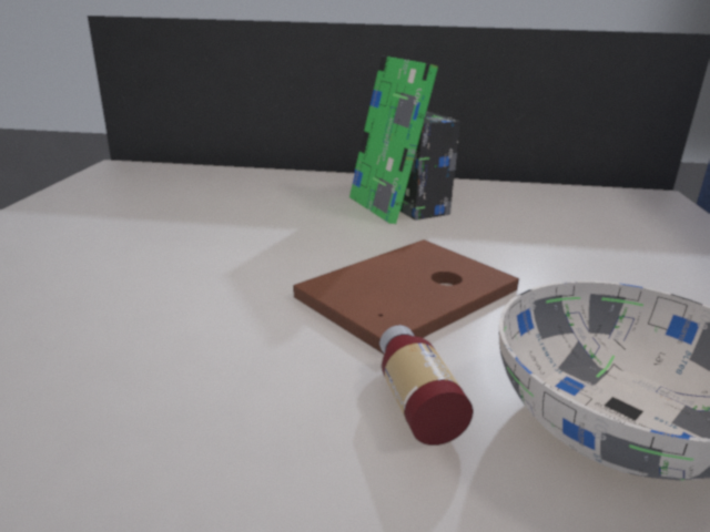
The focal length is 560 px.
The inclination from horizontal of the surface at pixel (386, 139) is 77°.
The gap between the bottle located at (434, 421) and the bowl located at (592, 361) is 3.2 centimeters.
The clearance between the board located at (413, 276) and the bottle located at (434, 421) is 1.1 centimeters.
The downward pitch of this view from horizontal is 25°.
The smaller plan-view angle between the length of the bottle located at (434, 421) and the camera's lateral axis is 76°.
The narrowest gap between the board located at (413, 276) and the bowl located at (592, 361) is 8.9 centimeters.
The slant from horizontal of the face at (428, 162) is 90°.
